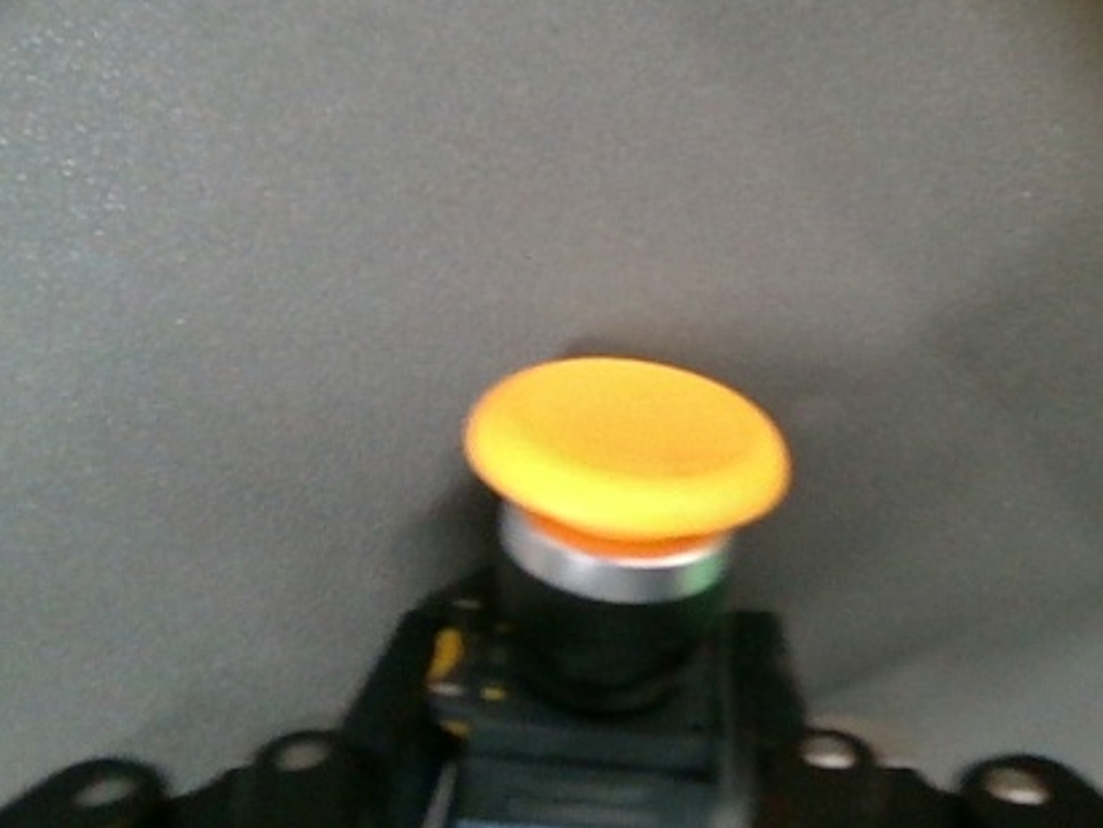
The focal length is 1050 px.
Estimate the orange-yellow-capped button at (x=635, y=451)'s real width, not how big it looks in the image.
About 4.1 centimeters.
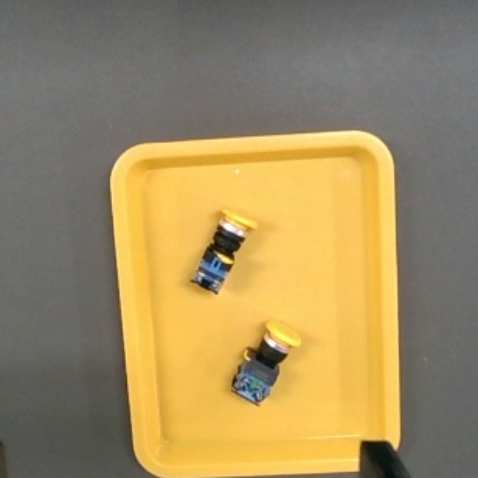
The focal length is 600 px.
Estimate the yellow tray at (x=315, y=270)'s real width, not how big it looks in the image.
About 26.6 centimeters.
